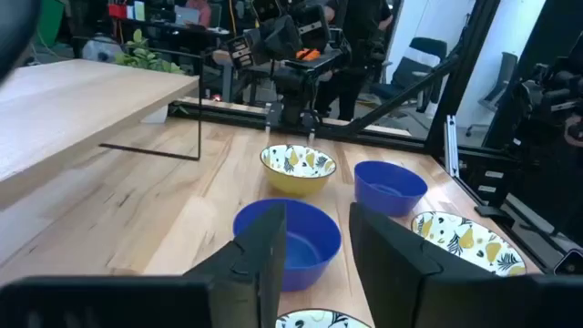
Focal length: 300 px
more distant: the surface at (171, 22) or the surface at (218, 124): the surface at (171, 22)
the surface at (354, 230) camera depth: 10.0 cm
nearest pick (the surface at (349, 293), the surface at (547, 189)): the surface at (349, 293)
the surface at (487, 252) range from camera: 34.6 cm
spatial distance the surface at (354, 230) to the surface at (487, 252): 33.3 cm
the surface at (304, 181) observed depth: 46.3 cm
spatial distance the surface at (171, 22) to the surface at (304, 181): 379.1 cm
